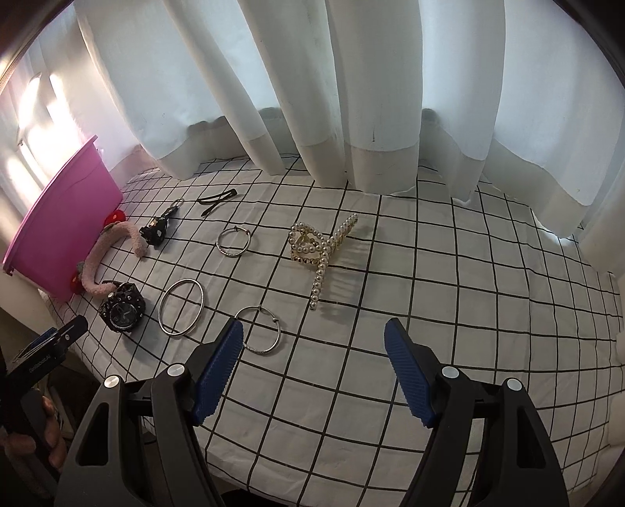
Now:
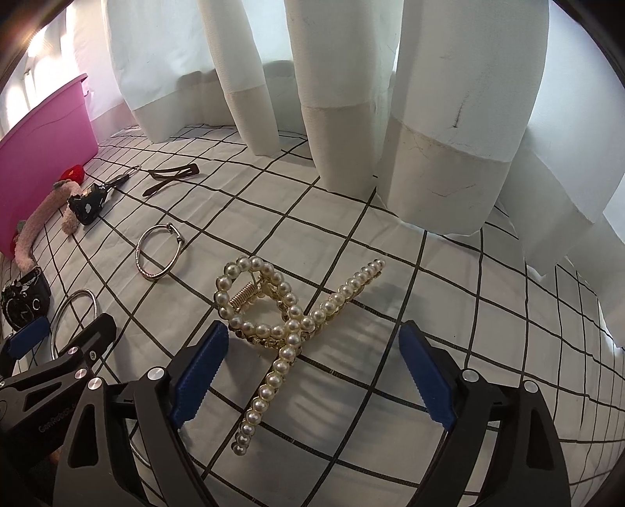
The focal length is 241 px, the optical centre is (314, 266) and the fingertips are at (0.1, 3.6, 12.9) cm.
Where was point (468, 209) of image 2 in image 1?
[396, 177]
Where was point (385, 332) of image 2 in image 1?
[367, 246]
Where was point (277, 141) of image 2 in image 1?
[281, 163]
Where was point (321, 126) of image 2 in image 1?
[310, 154]
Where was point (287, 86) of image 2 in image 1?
[276, 124]
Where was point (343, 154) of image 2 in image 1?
[325, 166]
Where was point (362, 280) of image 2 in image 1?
[348, 223]
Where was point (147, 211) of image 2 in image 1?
[211, 224]
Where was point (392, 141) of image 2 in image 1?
[348, 153]
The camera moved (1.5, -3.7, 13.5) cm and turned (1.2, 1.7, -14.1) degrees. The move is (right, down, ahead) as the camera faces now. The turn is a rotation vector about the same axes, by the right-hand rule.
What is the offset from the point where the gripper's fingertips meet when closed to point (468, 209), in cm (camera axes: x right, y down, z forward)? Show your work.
In image 1: (396, 177)
Lens distortion: too large to triangulate
Depth by eye ~ 13.0 cm
Right of the camera ~ 10.0 cm
Down from the camera ~ -3.7 cm
Offset = (right, down, depth) - fingertips = (10.0, -3.7, 13.0) - (0.1, 3.6, 12.9) = (9.9, -7.3, 0.1) cm
If I closed now, would that point be between the fingertips? no
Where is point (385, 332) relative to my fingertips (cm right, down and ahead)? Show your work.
In image 1: (367, 246)
Lens distortion: small
Corrected for the turn = (367, 246) rotated by (-1.2, -1.7, 14.1) degrees = (362, 264)
Shift in y = 264 - 332 = -68 px
Pixels from centre = 264 - 266 = -2 px
Depth = (focal length * move down - pixels from centre * move ahead) / shift = (241 * (-3.7) - (-2) * 13.5) / (-68) = (-891.7 - (-27)) / (-68) = -864.7 / (-68) = 12.7 cm
Right of the camera ~ 4.0 cm
Down from the camera ~ 3.7 cm
Offset = (right, down, depth) - fingertips = (4.0, 3.7, 12.7) - (0.1, 3.6, 12.9) = (3.9, 0.1, -0.2) cm
If I closed now, would that point be between the fingertips? maybe
